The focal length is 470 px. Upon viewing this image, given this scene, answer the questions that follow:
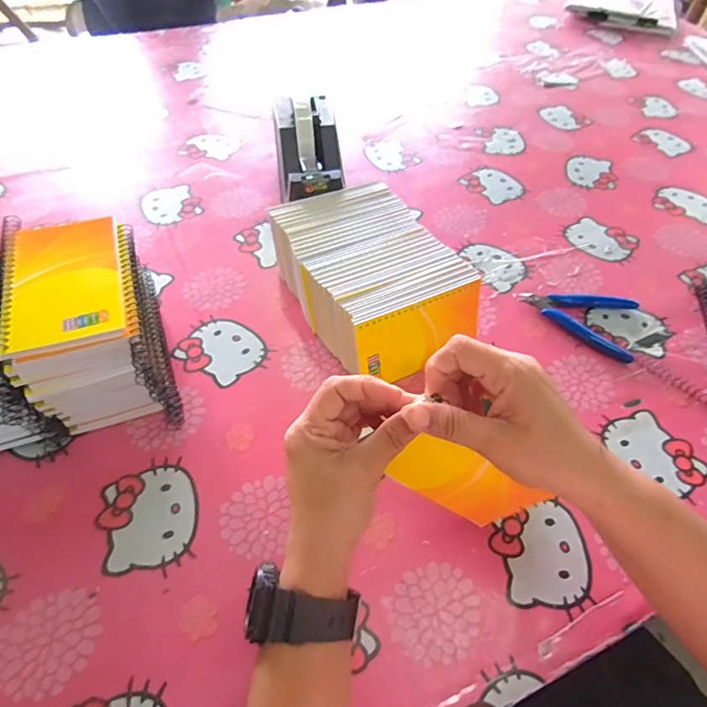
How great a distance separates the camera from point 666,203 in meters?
0.634

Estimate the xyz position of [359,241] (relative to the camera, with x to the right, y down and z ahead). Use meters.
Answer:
(0.006, -0.111, 0.462)

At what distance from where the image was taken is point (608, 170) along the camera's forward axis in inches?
26.91

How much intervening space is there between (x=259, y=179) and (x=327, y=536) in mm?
526

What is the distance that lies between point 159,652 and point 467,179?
0.637m

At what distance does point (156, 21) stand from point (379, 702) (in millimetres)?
1822

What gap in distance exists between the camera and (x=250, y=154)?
0.683m

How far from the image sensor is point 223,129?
2.367ft

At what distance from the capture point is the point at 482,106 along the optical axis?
77.9 cm

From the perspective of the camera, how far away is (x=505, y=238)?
58.3 cm

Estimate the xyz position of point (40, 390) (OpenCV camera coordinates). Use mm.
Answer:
(-228, 27, 339)

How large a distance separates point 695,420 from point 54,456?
0.570 meters

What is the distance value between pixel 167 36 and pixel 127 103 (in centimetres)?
30.2

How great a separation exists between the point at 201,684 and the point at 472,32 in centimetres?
116.4

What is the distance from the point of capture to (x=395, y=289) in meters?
0.423

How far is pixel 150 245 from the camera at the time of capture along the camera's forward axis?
1.829ft

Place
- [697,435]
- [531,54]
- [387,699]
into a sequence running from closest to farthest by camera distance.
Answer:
[387,699] → [697,435] → [531,54]

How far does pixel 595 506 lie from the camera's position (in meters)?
0.260

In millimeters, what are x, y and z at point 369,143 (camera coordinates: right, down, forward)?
(25, -318, 705)

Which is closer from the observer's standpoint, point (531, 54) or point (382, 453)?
point (382, 453)

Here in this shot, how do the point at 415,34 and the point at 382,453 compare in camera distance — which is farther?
the point at 415,34

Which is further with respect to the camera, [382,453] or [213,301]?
[213,301]

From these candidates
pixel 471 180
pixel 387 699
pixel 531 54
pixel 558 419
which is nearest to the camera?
pixel 558 419
